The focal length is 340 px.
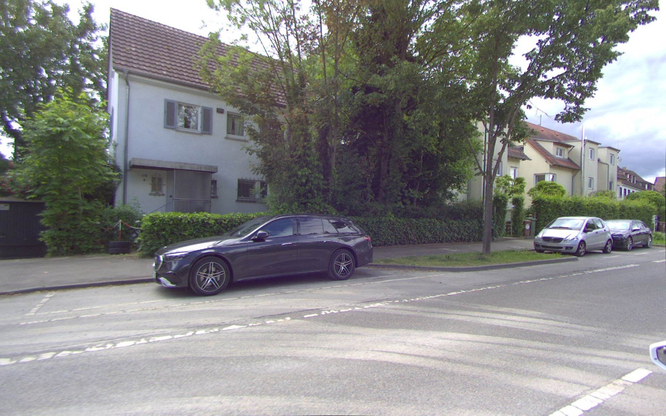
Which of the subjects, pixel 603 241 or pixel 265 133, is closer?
pixel 265 133

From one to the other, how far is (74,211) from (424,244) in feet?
42.1

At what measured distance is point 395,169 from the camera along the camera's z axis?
50.1 feet

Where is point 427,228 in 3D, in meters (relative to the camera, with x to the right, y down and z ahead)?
(4.23, 0.81, 15.69)

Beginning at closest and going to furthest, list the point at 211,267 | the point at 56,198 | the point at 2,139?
the point at 211,267
the point at 56,198
the point at 2,139

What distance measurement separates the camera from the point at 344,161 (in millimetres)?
13728

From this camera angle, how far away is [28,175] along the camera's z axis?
1078 centimetres

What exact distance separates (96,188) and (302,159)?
7957 millimetres

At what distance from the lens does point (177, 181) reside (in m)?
13.8

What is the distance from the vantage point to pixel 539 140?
32.6m

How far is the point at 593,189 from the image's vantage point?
29.9m

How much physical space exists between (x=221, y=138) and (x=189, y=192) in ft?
10.2

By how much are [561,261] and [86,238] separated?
15.6 m

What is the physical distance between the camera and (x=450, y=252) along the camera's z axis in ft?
39.0

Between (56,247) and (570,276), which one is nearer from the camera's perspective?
(570,276)

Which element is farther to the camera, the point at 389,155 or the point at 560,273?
the point at 389,155

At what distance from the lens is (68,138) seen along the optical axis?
1070 cm

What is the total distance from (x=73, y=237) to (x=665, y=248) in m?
24.3

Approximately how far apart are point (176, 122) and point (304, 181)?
7.06m

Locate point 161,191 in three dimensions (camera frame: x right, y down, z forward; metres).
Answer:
(-7.41, -0.80, 14.52)

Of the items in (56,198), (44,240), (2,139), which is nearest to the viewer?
(56,198)

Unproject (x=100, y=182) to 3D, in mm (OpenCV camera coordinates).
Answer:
(-8943, -1030, 12966)

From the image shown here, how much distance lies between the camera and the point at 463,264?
940 centimetres
